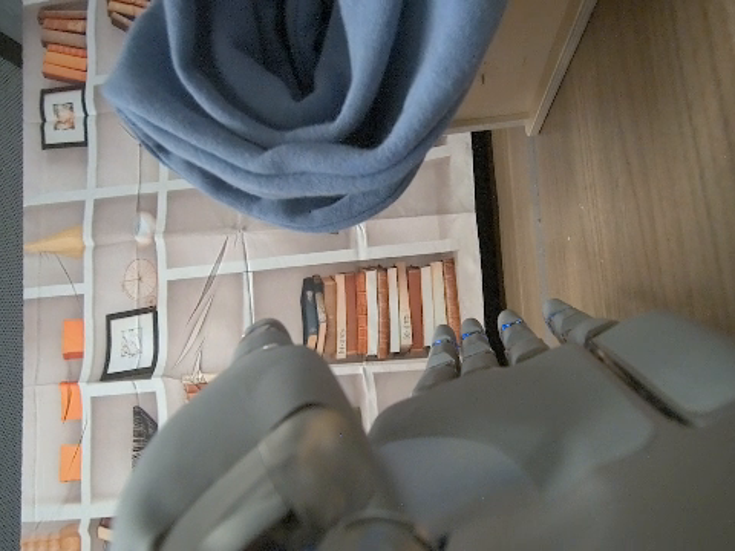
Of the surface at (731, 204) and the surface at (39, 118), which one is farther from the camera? I think the surface at (39, 118).
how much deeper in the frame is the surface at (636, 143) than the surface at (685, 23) About 0.035 m further away.
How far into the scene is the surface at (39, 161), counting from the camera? It's about 0.740 m away.
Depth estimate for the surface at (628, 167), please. Looks like 0.158 m.
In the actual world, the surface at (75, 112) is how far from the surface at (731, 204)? Close to 0.943 m.
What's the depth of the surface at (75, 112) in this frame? Roughly 0.733 m.
